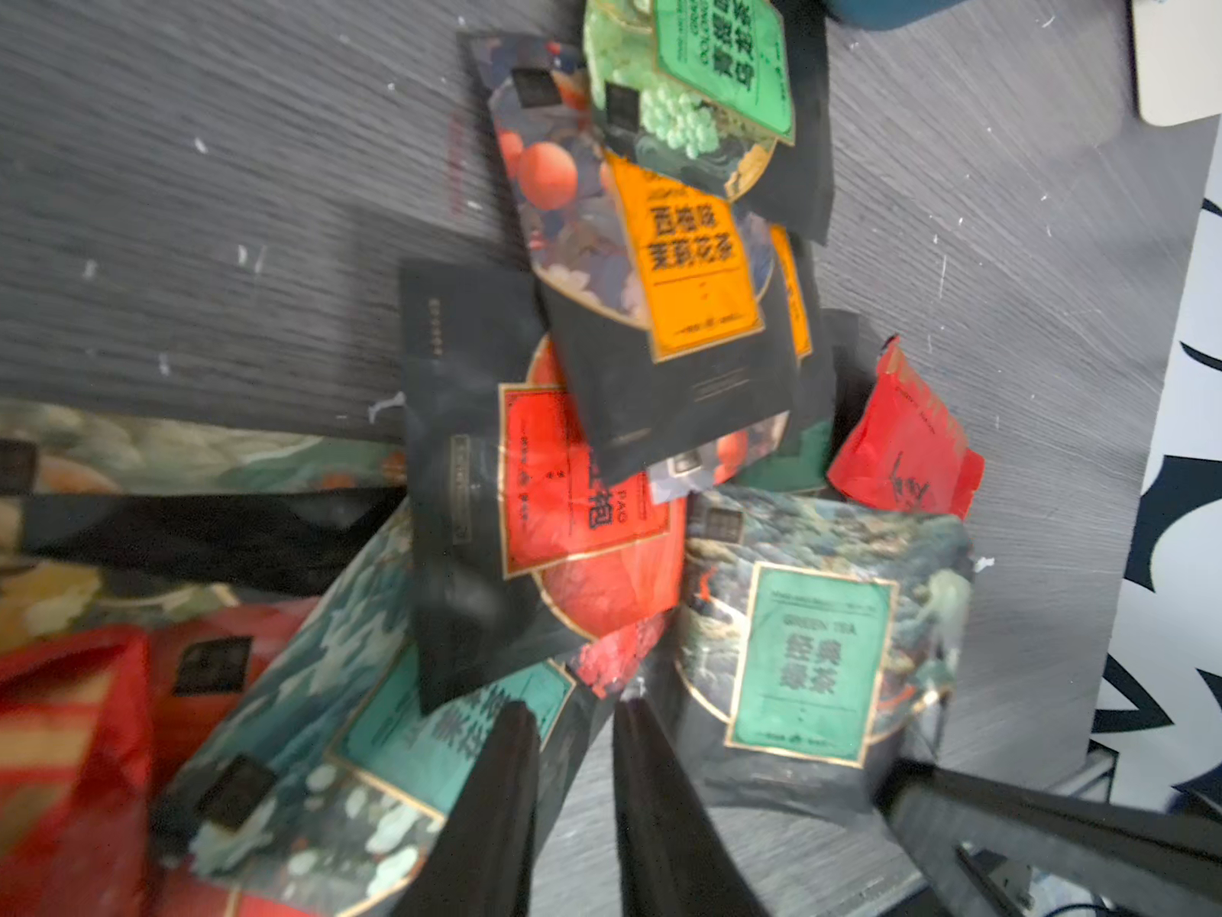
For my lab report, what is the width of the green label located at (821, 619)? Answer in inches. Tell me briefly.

Around 1.3 inches across.

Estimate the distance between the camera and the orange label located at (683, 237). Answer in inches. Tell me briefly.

Roughly 4.6 inches.

